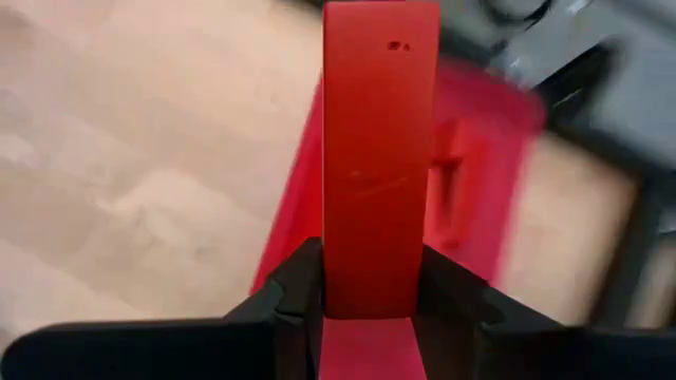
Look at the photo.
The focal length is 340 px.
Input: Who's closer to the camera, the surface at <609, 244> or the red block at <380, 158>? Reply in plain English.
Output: Should be the red block at <380, 158>.
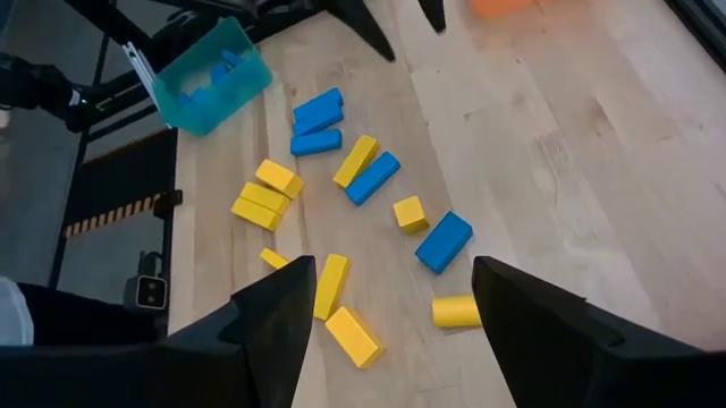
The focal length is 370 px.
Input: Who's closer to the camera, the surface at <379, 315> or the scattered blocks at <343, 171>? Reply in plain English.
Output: Should be the surface at <379, 315>.
